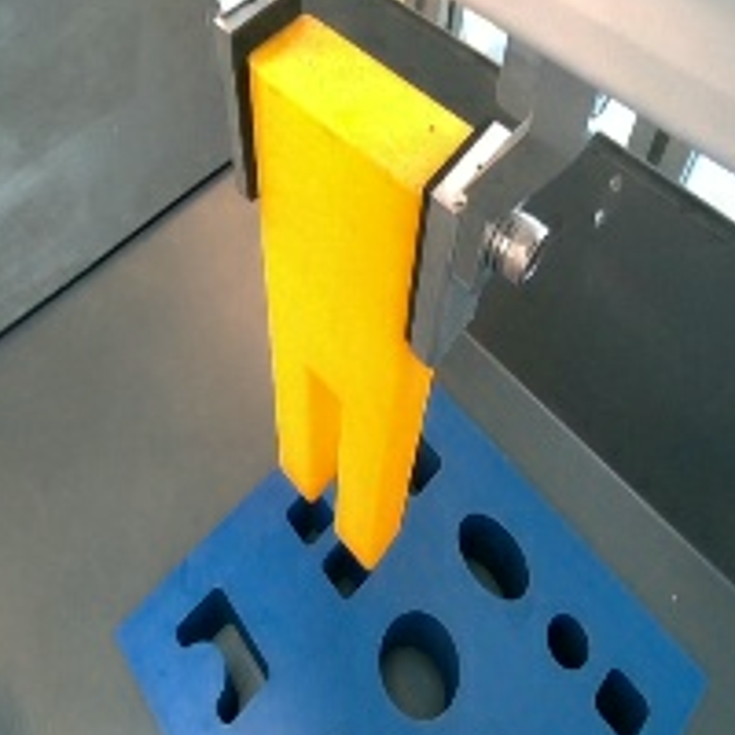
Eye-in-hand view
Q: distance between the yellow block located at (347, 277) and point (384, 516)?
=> 8.7 cm.
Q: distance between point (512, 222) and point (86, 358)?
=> 41.5 cm.
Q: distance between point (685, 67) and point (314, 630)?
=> 28.4 cm.
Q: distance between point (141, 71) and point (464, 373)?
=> 35.8 cm.
